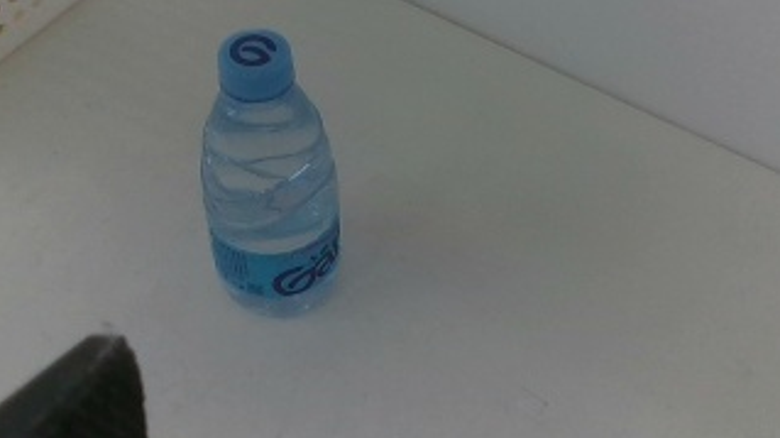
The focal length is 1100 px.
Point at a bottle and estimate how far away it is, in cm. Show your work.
Position in the image: (267, 165)
Edge pixels: (201, 176), (333, 168)
Apparent size = sqrt((333 - 201)^2 + (176 - 168)^2) = 132 px
Actual size ≈ 6.0 cm
Distance = focal length * actual size / apparent size = 1100 * 6.0 / 132 = 50.0 cm
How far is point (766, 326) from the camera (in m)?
0.576
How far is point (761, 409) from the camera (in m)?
0.542
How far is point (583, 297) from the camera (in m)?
0.583
